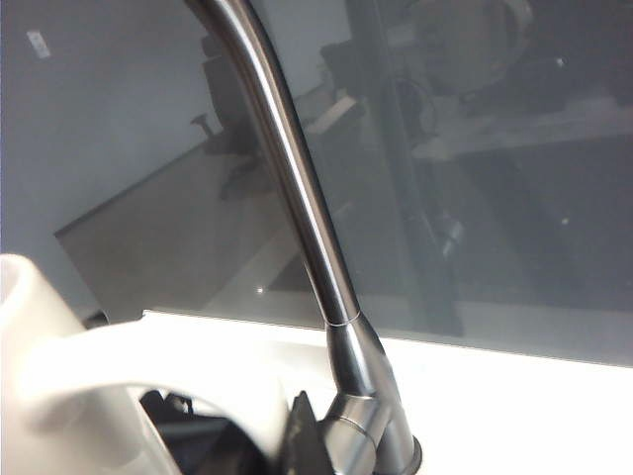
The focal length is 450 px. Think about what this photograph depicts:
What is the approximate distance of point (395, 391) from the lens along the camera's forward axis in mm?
314

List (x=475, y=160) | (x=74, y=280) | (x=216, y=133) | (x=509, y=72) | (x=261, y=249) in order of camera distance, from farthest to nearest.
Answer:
(x=74, y=280), (x=261, y=249), (x=216, y=133), (x=475, y=160), (x=509, y=72)

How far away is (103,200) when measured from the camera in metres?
0.45

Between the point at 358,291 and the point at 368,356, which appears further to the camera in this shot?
the point at 358,291

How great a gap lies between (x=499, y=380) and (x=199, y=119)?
0.30 metres

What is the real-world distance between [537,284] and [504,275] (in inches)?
0.81

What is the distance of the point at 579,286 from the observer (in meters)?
0.29

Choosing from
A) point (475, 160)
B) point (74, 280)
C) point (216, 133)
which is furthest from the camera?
point (74, 280)

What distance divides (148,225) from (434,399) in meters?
0.31

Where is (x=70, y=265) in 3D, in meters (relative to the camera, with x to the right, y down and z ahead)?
(-0.304, 0.036, 0.546)

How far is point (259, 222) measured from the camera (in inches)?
14.66

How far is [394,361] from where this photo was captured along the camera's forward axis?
1.206ft

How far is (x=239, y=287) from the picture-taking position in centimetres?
42.9

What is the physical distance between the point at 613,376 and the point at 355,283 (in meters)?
0.18

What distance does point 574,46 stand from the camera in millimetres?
220

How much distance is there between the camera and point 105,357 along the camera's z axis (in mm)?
74

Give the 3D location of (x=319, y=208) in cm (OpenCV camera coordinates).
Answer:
(-0.1, -1.6, 25.6)

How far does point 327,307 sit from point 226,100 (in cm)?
16.4

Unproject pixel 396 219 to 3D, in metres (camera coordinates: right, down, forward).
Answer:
(0.052, -0.012, 0.314)

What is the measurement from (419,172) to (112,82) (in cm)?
25.5

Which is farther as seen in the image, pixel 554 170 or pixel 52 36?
pixel 52 36

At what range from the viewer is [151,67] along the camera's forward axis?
0.34 metres

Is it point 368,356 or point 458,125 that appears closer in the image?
point 458,125
